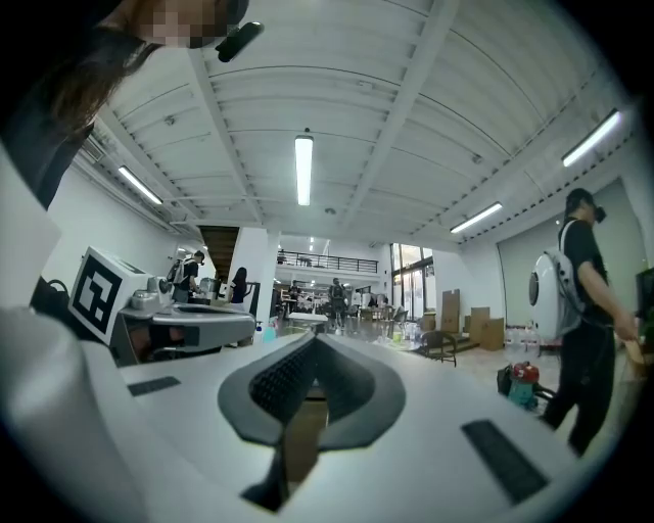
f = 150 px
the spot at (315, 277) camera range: 5.2 metres
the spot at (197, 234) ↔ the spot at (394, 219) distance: 5.3 metres
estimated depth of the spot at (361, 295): 5.3 metres
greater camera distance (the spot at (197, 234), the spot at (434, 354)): the spot at (197, 234)
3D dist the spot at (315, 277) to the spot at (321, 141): 4.2 metres
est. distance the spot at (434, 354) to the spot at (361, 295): 3.6 metres
